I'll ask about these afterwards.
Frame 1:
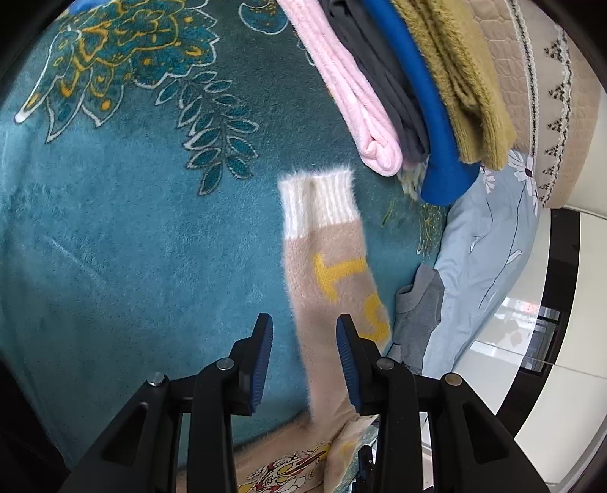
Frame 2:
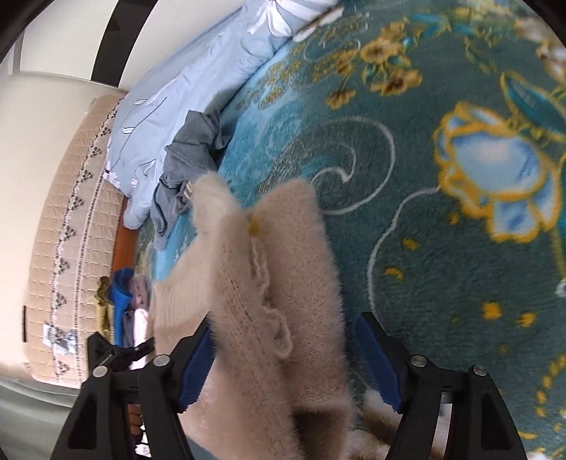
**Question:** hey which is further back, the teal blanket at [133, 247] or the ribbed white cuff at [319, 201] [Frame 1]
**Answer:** the ribbed white cuff

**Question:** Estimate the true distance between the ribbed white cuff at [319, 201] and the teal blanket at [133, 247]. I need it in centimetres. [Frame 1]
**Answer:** The distance is about 15.0 centimeters.

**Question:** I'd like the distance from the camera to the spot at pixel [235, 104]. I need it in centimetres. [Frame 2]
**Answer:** 37.8 centimeters or so.

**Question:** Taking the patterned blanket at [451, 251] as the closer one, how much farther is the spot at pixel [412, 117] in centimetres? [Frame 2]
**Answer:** The spot at pixel [412, 117] is 3.1 centimeters farther back.

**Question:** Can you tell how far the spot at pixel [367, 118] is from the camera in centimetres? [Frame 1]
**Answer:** It's 21.4 centimeters away.

